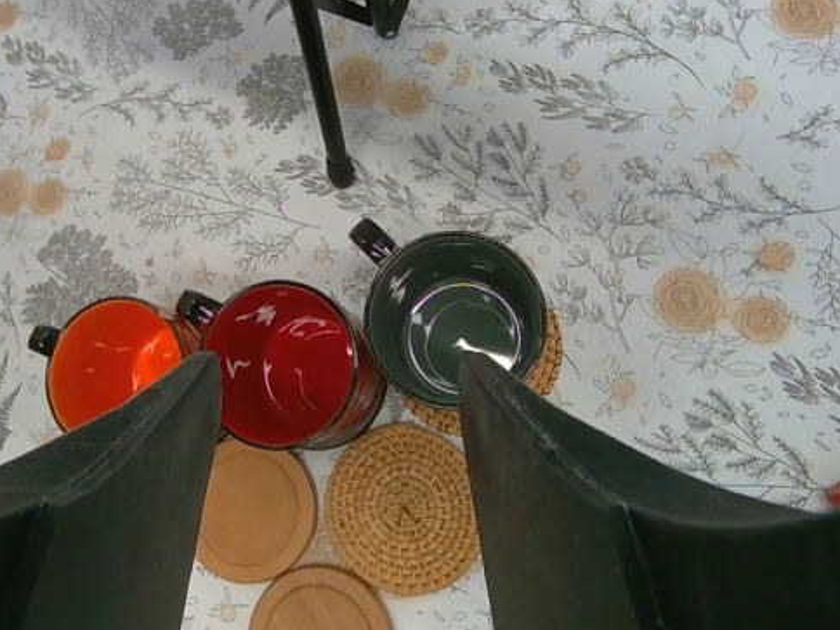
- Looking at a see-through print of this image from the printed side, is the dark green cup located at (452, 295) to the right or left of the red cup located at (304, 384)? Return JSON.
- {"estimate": "right"}
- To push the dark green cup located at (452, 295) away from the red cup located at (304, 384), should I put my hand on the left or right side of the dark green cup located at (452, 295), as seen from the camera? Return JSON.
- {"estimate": "left"}
